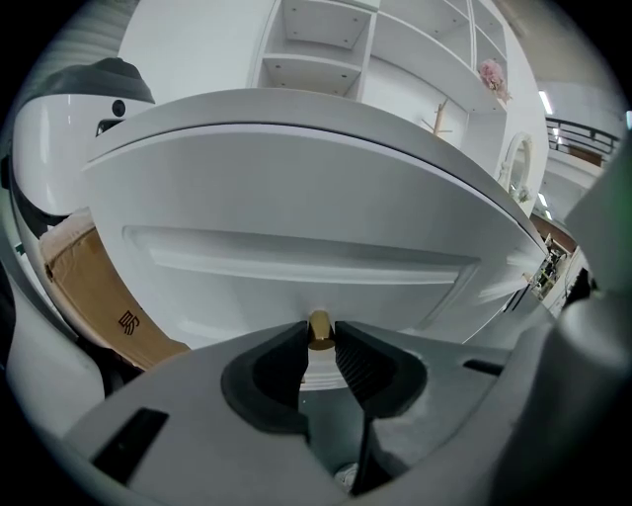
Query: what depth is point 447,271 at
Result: 0.110 meters.
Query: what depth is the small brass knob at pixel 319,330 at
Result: 0.099 meters.
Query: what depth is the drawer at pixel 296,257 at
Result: 0.102 meters.
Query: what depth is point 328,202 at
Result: 0.083 meters.
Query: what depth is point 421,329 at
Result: 0.140 meters.
